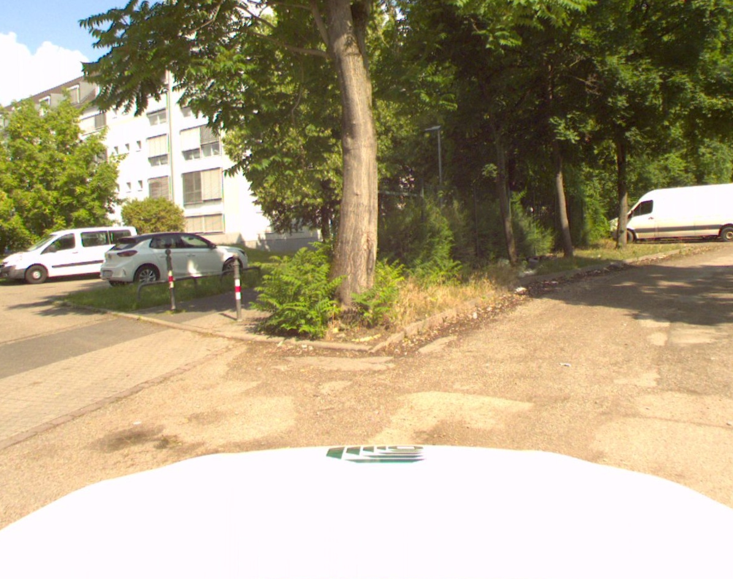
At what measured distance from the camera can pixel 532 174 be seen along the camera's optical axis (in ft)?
95.4

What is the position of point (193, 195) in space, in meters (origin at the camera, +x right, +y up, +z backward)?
(-12.36, 6.65, -41.78)

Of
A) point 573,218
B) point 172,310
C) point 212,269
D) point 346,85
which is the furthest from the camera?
point 573,218

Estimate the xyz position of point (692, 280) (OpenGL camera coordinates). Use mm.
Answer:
(6673, 209, -12288)

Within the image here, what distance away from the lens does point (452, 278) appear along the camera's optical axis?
11.2 m

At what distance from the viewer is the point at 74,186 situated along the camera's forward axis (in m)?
28.1

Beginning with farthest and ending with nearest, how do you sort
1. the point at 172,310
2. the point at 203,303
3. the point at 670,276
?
the point at 670,276 > the point at 203,303 > the point at 172,310

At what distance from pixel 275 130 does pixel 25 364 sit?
4.67 m

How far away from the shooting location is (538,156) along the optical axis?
2013 cm

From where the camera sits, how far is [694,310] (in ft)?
28.7

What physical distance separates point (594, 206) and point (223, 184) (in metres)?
23.8

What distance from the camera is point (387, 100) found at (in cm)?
900

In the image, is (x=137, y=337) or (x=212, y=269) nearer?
(x=137, y=337)

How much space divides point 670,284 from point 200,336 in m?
9.04

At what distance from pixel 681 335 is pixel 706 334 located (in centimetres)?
26

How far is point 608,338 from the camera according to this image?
716cm

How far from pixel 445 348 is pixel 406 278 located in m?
2.33

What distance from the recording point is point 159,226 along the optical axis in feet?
122

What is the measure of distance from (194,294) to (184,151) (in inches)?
1257

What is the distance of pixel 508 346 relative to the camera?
23.2ft

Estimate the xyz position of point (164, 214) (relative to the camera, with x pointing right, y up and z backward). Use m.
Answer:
(-12.88, 4.75, -37.39)

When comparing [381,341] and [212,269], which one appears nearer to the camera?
[381,341]

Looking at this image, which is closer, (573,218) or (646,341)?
(646,341)
